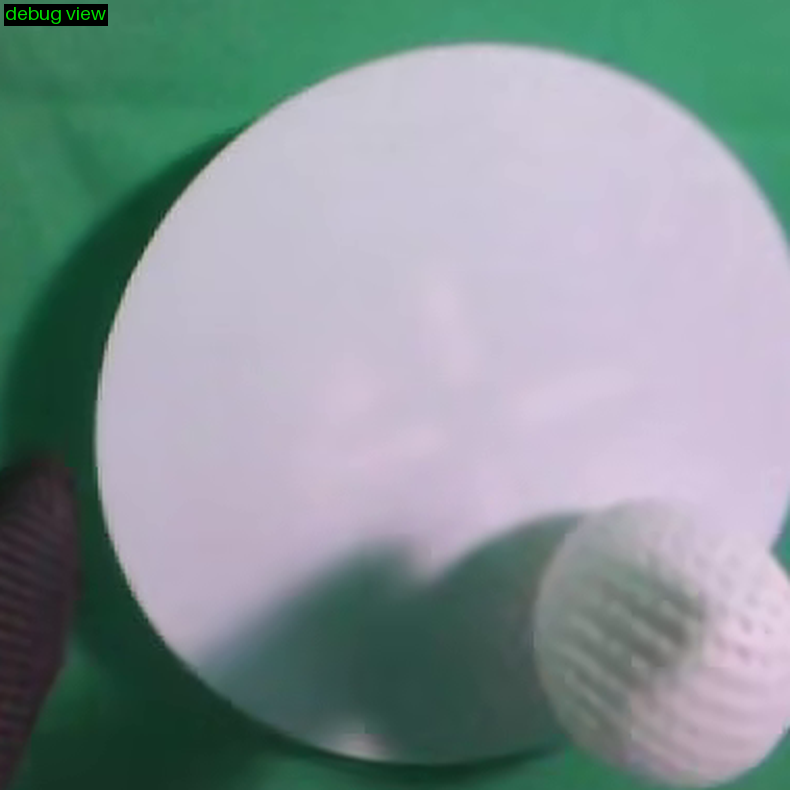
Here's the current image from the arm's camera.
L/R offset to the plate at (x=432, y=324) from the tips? 0.1 in left, approximately.
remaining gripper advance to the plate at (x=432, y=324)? 2.0 in ahead.
